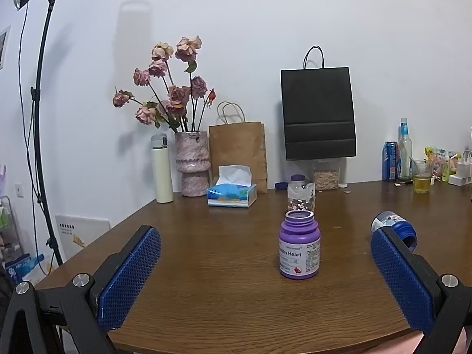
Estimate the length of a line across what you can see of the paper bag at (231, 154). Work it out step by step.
True span ≈ 20.9 cm
Edges: (210, 156), (265, 152)
Span in the image = sqrt((265 - 210)^2 + (156 - 152)^2) = 55 px
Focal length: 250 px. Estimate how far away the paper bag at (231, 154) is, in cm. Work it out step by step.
Depth = focal length * true span / span in the image = 250 * 20.9 / 55 = 95.0 cm
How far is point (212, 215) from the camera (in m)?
0.667
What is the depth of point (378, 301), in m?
0.263
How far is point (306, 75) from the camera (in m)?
0.842
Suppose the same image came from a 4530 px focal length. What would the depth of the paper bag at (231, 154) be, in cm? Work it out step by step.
Depth = focal length * true span / span in the image = 4530 * 20.9 / 55 = 1721.4 cm
